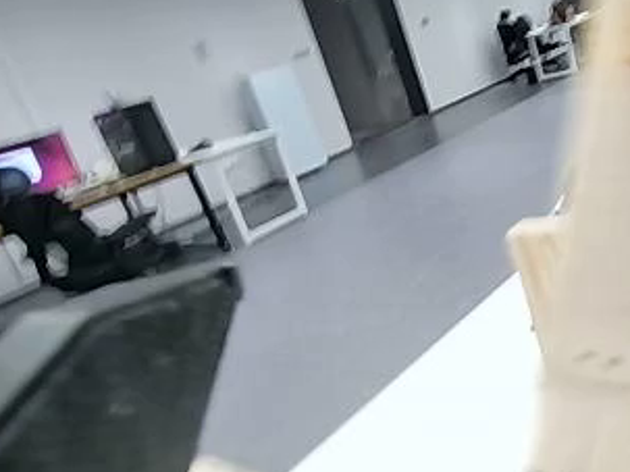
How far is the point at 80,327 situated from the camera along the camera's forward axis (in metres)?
0.07

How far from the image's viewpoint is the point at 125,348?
0.250 ft

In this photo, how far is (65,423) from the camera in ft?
0.22

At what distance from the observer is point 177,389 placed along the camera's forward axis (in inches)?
3.46

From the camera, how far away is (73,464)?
6.7 cm

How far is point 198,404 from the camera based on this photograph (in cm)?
9.3
